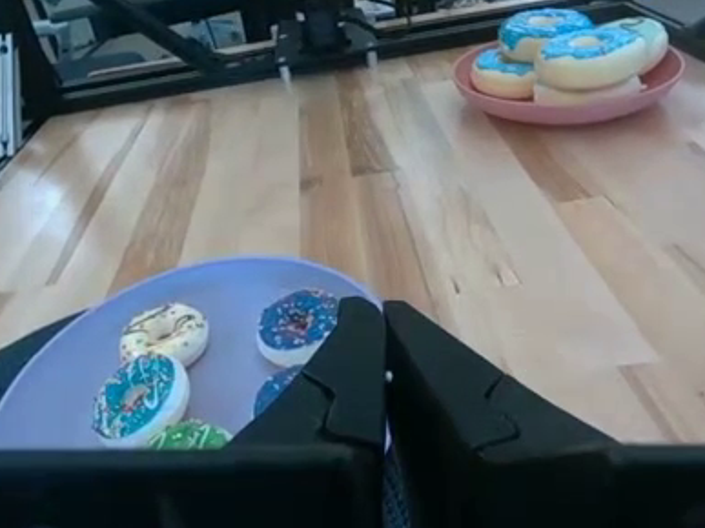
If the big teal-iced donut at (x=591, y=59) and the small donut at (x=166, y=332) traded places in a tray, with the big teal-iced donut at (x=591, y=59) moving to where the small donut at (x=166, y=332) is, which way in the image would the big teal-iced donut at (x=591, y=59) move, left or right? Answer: Left.
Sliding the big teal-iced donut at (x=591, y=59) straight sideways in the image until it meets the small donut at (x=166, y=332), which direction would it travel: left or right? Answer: Left.
